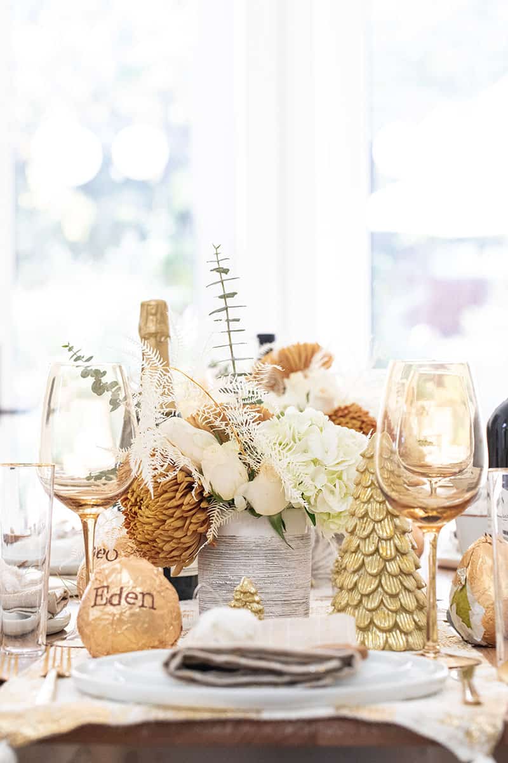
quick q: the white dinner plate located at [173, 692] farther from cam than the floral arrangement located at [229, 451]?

No.

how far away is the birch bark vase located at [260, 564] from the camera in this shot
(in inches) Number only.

54.0

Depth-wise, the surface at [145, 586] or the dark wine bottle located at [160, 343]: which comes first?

surface at [145, 586]

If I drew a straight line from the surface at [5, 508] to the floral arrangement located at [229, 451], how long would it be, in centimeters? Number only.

21.4

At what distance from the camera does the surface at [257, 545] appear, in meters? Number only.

1.372

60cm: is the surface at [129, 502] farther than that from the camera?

Yes.

